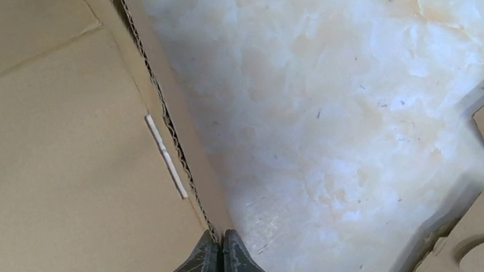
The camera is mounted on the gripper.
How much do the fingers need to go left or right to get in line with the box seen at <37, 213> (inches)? 5.0 inches to the left.
